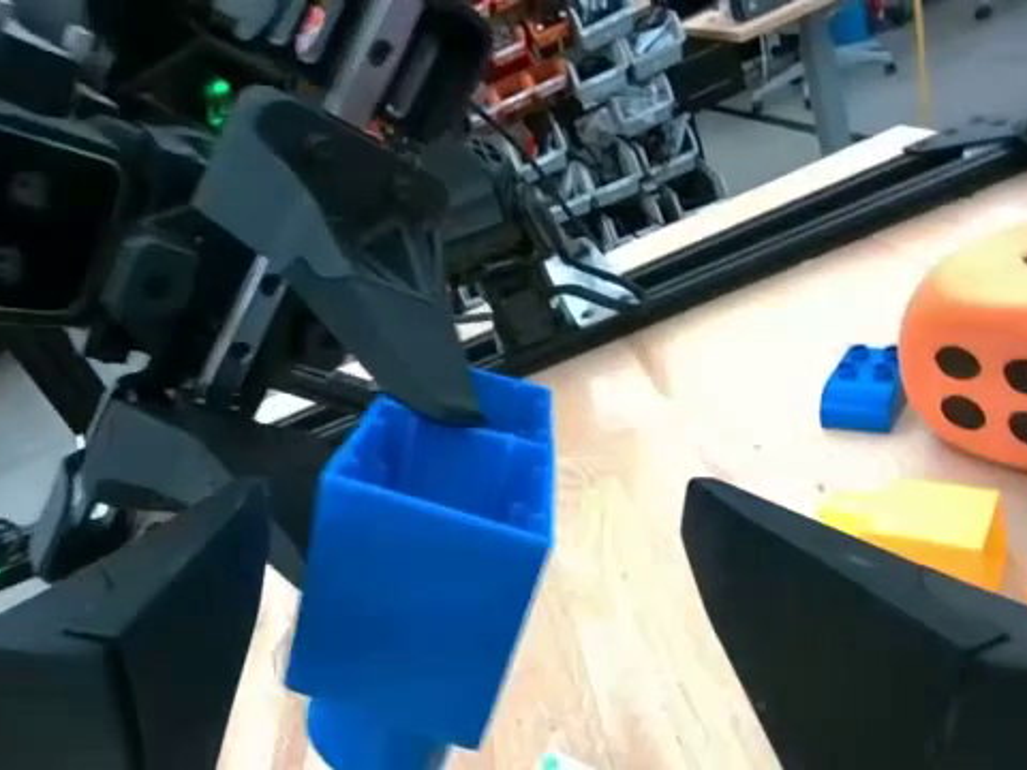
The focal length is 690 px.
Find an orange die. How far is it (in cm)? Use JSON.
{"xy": [998, 332], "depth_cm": 26.0}
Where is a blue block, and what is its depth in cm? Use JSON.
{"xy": [865, 394], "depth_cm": 34.0}
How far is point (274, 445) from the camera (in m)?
0.17
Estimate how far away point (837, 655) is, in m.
0.07
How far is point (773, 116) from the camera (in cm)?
330.8
